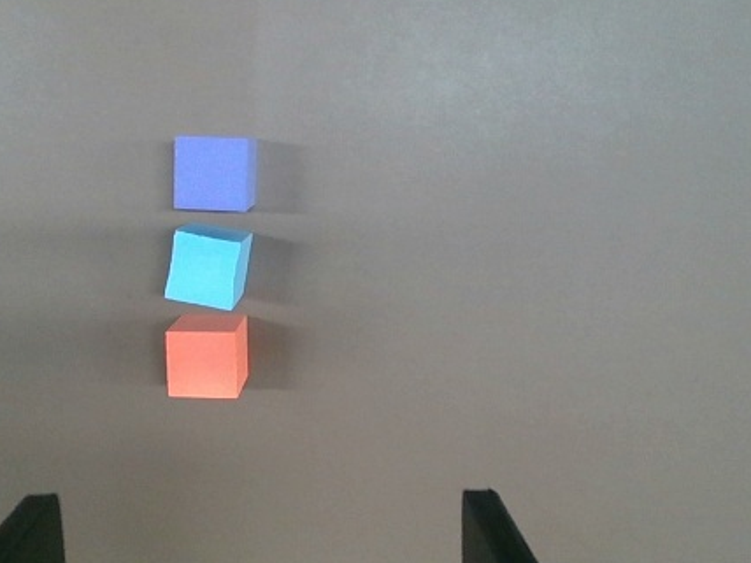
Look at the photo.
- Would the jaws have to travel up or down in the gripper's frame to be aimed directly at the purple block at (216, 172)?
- Move up.
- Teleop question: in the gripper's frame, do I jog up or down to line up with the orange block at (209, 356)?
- Move down.
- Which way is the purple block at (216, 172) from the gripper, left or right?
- From what I can see, left.
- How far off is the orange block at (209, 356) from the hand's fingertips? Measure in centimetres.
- 43.2 centimetres from the fingertips.
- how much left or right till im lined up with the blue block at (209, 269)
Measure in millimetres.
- 68 millimetres left, roughly.
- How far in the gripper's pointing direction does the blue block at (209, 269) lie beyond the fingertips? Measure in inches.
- Around 16.3 inches to go.
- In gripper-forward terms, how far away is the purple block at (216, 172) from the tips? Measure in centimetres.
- Looks like 41.0 centimetres.
